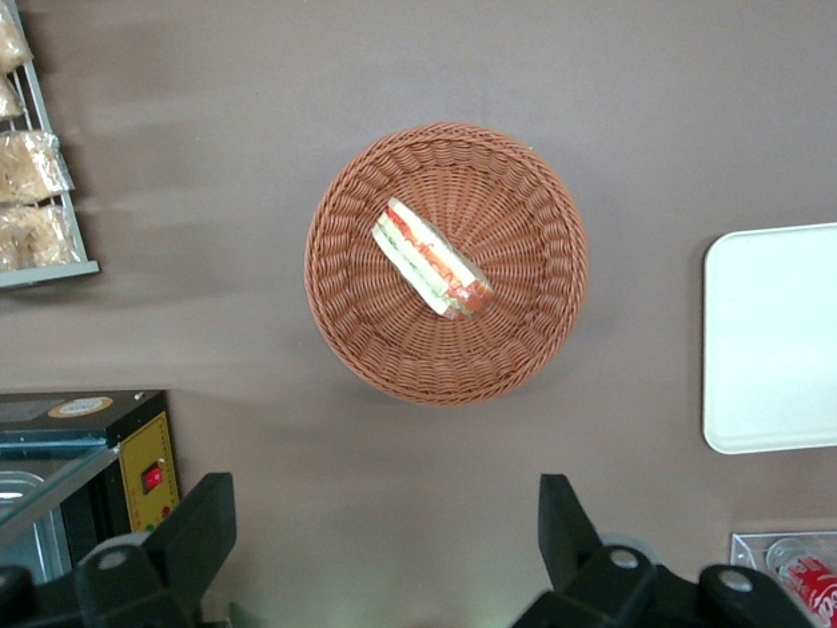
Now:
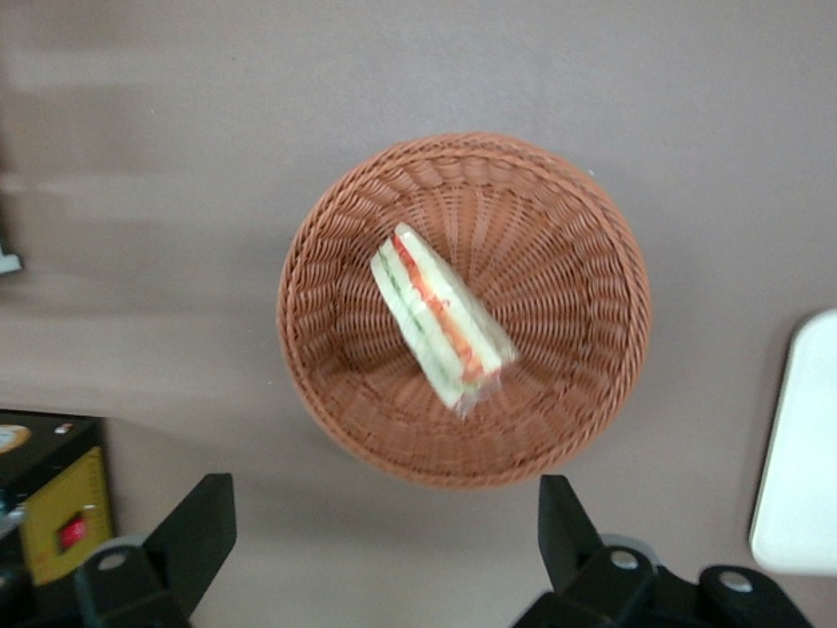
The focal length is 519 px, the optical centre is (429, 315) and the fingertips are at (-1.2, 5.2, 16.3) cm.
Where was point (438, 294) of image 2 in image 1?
[424, 240]
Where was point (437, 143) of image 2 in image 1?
[411, 133]
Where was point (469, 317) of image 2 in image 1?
[448, 251]
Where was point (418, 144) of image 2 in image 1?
[398, 136]
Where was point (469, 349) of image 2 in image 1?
[451, 272]
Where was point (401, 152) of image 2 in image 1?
[386, 143]
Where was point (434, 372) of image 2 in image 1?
[427, 293]
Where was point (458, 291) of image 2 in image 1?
[439, 238]
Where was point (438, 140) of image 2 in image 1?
[412, 131]
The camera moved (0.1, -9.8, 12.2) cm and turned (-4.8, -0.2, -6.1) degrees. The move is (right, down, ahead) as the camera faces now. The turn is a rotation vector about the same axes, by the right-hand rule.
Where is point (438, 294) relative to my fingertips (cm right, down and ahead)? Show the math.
Same point in image 1: (424, 240)
Lens distortion: small
With the camera's turn undone = (424, 240) rotated by (4.8, 0.2, 6.1) degrees = (436, 195)
Shift in y = 195 - 294 = -99 px
Pixels from centre = 195 - 315 = -120 px
Depth = (focal length · move down - pixels from centre · move ahead) / shift = (519 · (-9.8) - (-120) · 12.2) / (-99) = (-5086.2 - (-1464)) / (-99) = -3622.2 / (-99) = 36.6 cm
Right of the camera = (x - centre x) · depth / focal length = (438 - 429) · 36.6 / 519 = 0.6 cm
Down from the camera = (y - centre y) · depth / focal length = (294 - 315) · 36.6 / 519 = -1.5 cm
From the fingertips = (right, down, depth) - fingertips = (0.6, -1.5, 36.6) - (-1.2, 5.2, 16.3) = (1.8, -6.7, 20.3) cm
Is that point where the fingertips would close? no
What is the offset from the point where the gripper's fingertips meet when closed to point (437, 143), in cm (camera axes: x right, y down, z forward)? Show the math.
Same point in image 1: (411, 133)
Lens distortion: small
With the camera's turn undone = (411, 133) rotated by (4.8, 0.2, 6.1) degrees = (435, 82)
Shift in y = 82 - 143 = -61 px
Pixels from centre = 82 - 315 = -233 px
Depth = (focal length · move down - pixels from centre · move ahead) / shift = (519 · (-9.8) - (-233) · 12.2) / (-61) = (-5086.2 - (-2842.6)) / (-61) = -2243.6 / (-61) = 36.8 cm
Right of the camera = (x - centre x) · depth / focal length = (437 - 429) · 36.8 / 519 = 0.6 cm
Down from the camera = (y - centre y) · depth / focal length = (143 - 315) · 36.8 / 519 = -12.2 cm
From the fingertips = (right, down, depth) - fingertips = (0.6, -12.2, 36.8) - (-1.2, 5.2, 16.3) = (1.8, -17.4, 20.5) cm
Is that point where the fingertips would close? no
